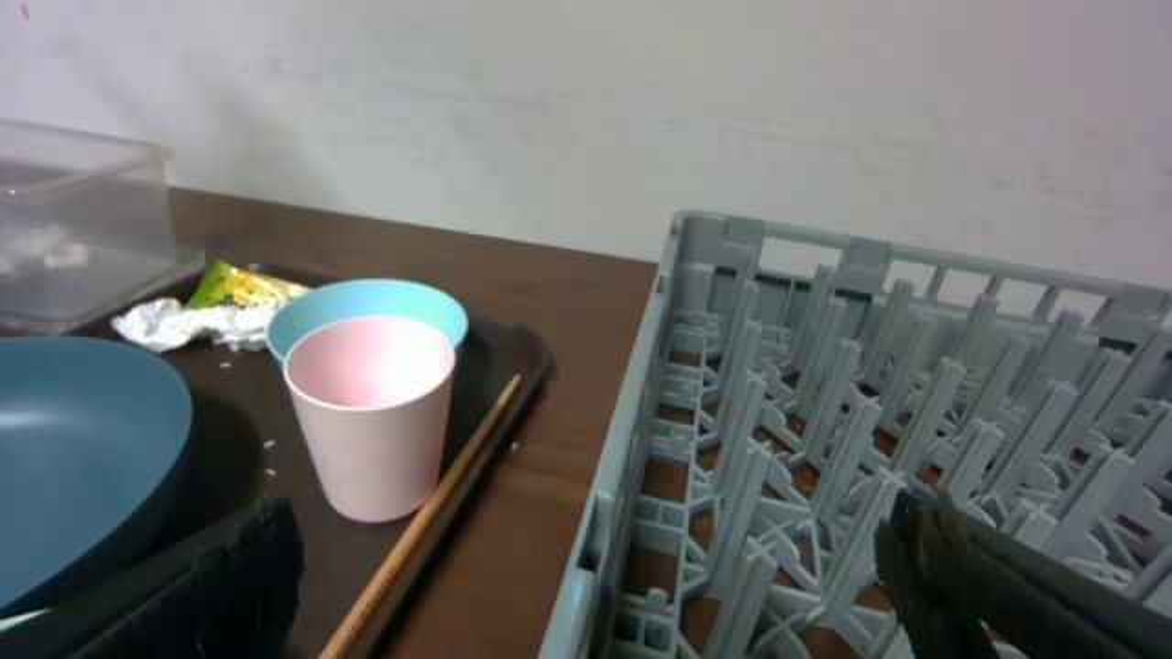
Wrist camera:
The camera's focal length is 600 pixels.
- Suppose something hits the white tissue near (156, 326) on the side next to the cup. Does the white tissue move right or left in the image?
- left
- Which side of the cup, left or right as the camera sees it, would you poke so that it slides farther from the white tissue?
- left
